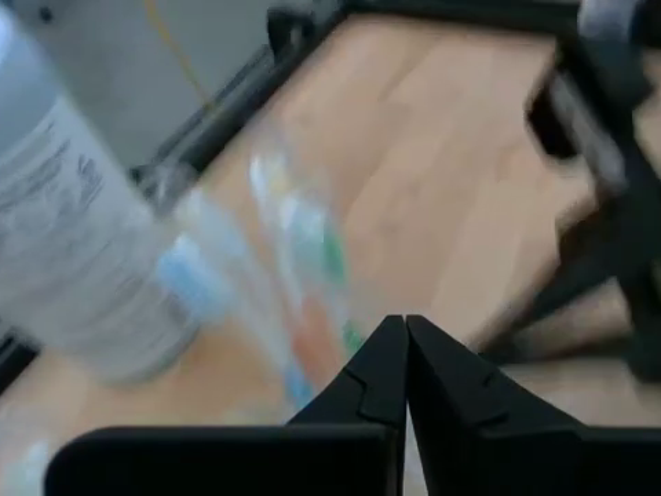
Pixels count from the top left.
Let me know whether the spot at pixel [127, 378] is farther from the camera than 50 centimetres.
No.
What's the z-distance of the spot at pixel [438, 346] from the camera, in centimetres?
I'd say 8.5 centimetres.
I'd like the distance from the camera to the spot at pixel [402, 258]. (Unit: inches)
Looks like 13.5 inches.
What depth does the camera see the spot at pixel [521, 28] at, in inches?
Around 19.6 inches.
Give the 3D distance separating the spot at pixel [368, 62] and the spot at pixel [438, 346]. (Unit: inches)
My estimate is 19.4 inches.
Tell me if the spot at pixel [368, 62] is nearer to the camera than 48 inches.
Yes.
